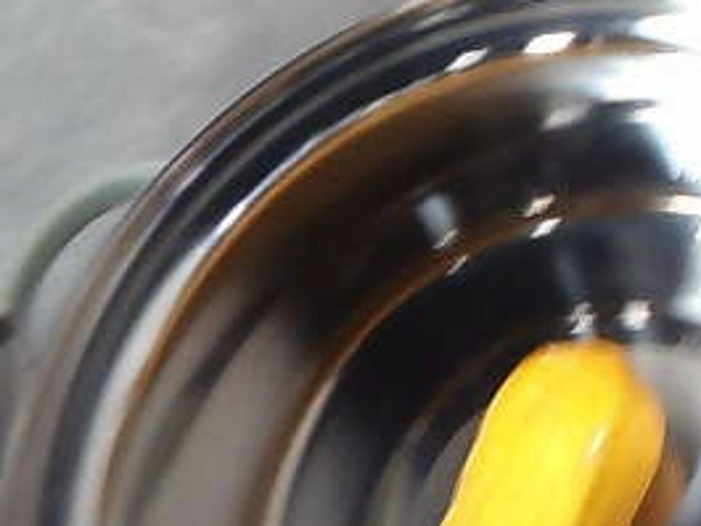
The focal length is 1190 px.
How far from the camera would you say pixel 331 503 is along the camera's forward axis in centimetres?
33.1

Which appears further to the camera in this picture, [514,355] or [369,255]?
[514,355]

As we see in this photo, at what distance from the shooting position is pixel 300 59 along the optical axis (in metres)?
0.297

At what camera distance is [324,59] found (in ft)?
0.970

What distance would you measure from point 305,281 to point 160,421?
5.2cm

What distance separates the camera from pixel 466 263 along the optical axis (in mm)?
335

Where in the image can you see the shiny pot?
[636,358]

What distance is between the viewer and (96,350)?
28.5 centimetres

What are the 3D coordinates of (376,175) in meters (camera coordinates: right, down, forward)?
(0.007, -0.023, 0.311)

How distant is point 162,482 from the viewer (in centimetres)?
29.1

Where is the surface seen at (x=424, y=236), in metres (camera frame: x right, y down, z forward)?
(0.020, -0.007, 0.328)

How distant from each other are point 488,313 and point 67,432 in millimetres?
122

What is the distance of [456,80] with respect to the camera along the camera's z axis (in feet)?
0.975

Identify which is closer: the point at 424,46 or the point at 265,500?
the point at 424,46

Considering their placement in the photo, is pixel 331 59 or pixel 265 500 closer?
pixel 331 59

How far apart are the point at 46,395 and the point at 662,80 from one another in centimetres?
16.1

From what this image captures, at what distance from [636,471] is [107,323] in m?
0.129

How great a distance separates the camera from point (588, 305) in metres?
0.338
